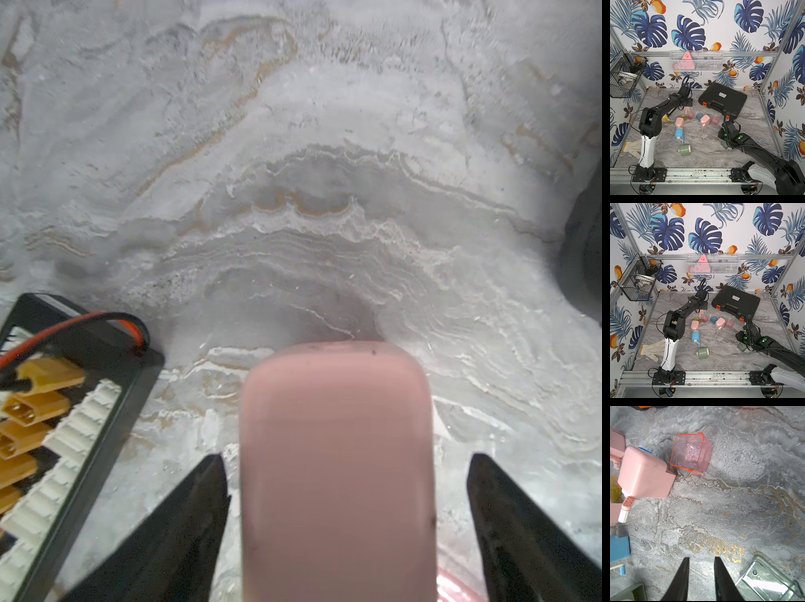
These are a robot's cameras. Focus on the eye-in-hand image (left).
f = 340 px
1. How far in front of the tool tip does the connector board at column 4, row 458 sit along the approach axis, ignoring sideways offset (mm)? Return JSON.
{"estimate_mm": 34}
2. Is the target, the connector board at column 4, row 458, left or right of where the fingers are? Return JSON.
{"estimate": "left"}
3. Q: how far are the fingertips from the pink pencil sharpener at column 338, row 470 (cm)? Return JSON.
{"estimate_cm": 1.2}
